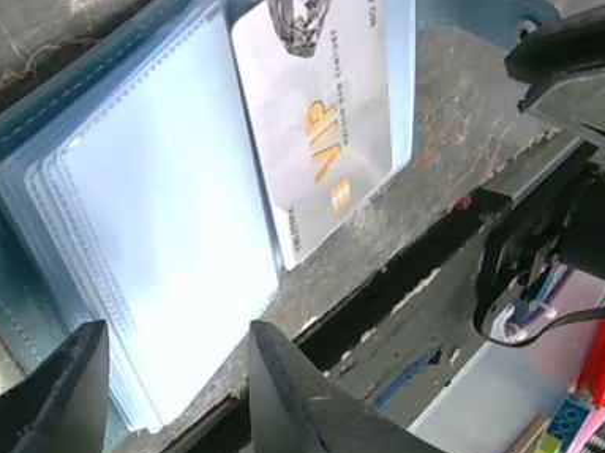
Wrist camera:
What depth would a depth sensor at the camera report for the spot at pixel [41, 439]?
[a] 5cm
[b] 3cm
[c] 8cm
c
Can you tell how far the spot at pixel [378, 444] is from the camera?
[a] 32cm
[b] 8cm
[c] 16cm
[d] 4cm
b
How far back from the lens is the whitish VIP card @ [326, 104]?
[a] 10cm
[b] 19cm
b
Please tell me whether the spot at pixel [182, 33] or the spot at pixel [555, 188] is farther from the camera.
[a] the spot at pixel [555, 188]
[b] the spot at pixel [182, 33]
a
